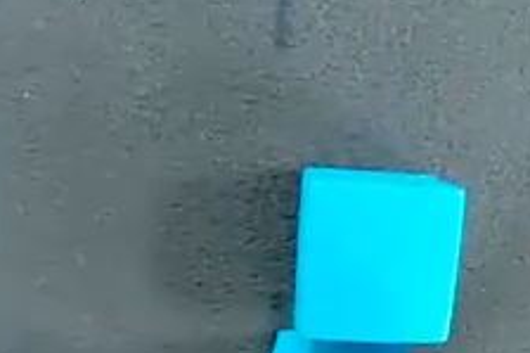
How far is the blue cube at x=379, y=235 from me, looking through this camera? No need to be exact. That's 0.09 metres.
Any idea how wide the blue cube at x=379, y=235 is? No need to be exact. About 0.03 metres, judging by the image.
